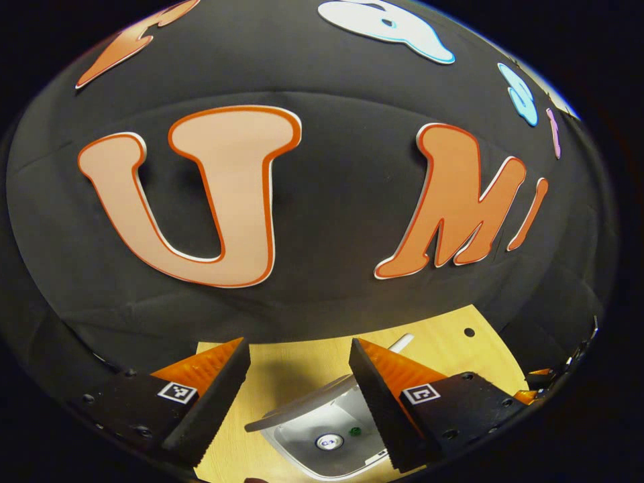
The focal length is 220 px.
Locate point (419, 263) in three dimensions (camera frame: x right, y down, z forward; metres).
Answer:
(0.198, 0.049, 0.401)

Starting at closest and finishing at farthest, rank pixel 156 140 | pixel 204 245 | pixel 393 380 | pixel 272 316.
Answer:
1. pixel 393 380
2. pixel 156 140
3. pixel 204 245
4. pixel 272 316

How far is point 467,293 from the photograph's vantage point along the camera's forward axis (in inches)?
26.98

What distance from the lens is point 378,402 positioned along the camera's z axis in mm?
75

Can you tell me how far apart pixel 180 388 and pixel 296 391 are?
0.603 meters

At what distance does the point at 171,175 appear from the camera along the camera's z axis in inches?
7.91

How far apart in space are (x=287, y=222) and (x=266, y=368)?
0.546 meters

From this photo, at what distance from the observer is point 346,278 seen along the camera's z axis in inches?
15.19

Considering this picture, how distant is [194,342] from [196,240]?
0.486 metres

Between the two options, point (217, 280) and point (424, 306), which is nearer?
point (217, 280)

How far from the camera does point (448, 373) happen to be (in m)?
0.528

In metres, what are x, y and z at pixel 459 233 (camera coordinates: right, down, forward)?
(0.284, -0.022, 0.377)

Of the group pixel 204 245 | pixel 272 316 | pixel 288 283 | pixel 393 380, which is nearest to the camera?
pixel 393 380

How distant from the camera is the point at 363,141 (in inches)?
9.13

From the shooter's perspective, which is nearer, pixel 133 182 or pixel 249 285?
pixel 133 182

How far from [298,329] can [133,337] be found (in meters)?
0.487

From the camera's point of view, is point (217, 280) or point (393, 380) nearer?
point (393, 380)

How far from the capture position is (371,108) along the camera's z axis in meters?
0.209

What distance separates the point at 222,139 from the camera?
0.184 m

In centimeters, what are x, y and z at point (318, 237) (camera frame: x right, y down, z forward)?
(-0.4, -0.7, 30.2)

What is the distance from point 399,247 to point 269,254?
0.711ft

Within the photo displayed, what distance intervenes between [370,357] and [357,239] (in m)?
0.231

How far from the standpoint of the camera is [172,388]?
0.170 ft
